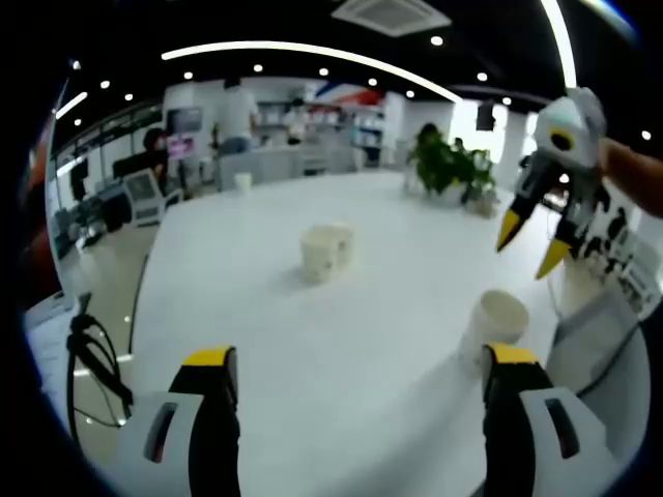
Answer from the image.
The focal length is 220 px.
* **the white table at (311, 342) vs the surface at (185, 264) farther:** surface at (185, 264)
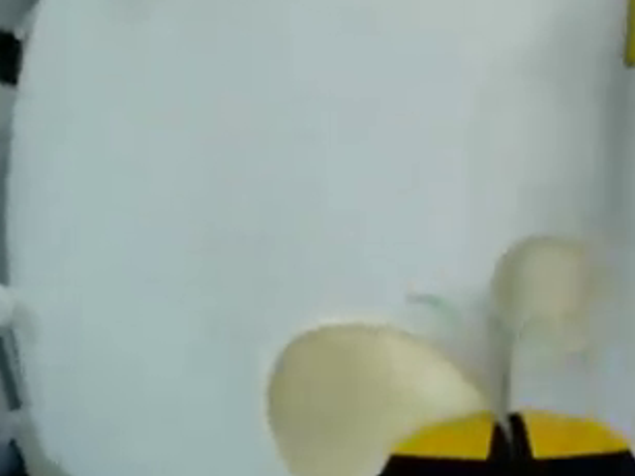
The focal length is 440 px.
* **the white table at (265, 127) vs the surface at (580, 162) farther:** white table at (265, 127)
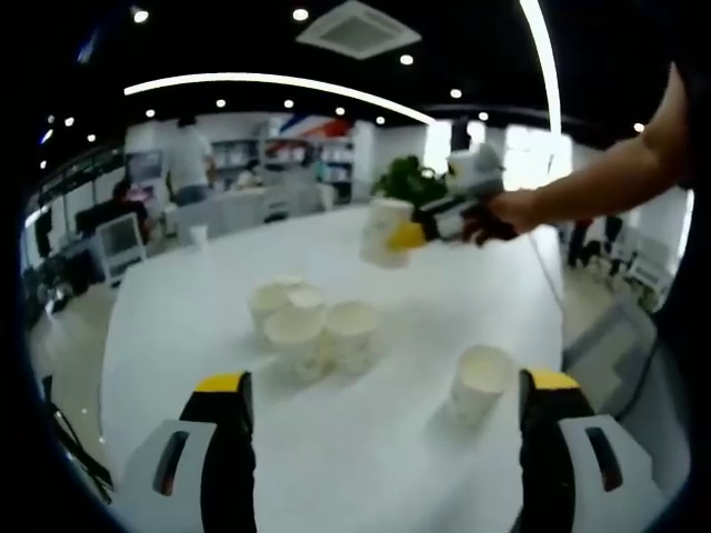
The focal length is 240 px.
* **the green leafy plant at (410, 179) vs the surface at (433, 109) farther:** surface at (433, 109)
